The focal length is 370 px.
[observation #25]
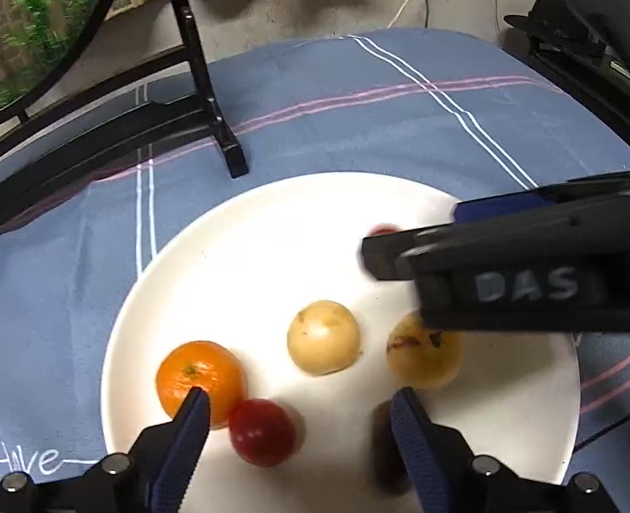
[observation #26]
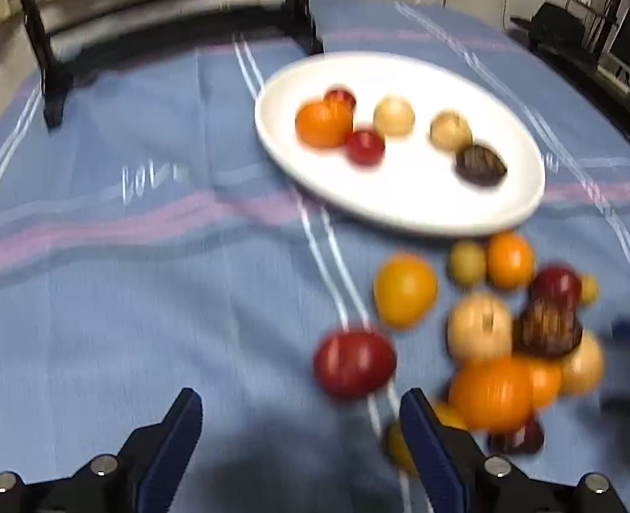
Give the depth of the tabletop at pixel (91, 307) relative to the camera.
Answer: 8.0 in, roughly.
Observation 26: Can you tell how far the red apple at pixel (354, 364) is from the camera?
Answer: I'd estimate 6.5 in.
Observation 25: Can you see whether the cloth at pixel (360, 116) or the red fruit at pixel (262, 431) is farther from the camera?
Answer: The cloth, I'd say.
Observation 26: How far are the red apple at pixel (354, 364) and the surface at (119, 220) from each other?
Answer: Best guess: 7.9 in.
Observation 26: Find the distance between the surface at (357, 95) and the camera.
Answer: 13.8 in from the camera.
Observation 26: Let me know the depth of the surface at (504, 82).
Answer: Looks like 16.4 in.
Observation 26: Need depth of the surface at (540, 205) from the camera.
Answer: The surface at (540, 205) sits about 11.3 in away.
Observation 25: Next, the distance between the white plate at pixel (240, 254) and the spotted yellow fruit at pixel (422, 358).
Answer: Roughly 5.2 in.
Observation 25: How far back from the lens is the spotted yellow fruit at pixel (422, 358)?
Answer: 6.4 in or so.
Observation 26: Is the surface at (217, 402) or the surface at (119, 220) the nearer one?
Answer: The surface at (217, 402) sits closer.
